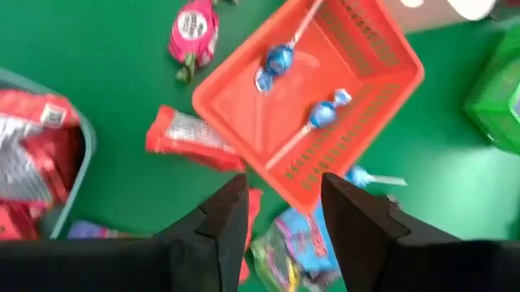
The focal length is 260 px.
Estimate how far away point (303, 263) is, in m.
0.240
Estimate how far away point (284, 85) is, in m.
0.229
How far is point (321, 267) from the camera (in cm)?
24.3
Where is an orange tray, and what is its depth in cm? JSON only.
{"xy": [357, 81], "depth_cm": 25.2}
